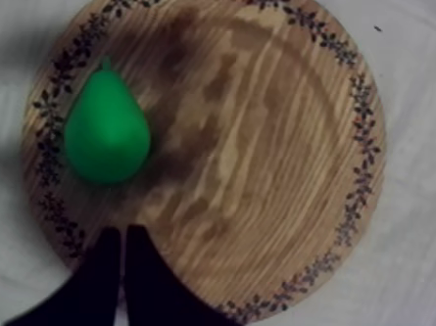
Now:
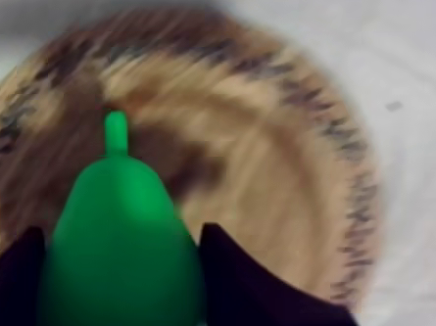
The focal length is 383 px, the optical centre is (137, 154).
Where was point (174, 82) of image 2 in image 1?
[207, 9]
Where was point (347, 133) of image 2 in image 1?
[341, 44]
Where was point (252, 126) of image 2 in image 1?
[267, 40]
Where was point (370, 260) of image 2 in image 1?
[378, 150]
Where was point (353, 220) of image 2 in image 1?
[357, 115]
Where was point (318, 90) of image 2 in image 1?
[315, 12]
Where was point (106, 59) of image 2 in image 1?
out of view
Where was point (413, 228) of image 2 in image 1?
[411, 129]
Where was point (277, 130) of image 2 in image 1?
[287, 43]
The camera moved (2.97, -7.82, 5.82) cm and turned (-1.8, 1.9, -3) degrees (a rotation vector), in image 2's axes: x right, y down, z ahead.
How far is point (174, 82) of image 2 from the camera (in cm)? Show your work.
In image 1: (207, 9)
Lens distortion: too large to triangulate
Estimated depth ≈ 22.3 cm
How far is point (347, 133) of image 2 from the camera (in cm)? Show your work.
In image 1: (341, 44)
Lens distortion: too large to triangulate
Estimated depth ≈ 22.1 cm
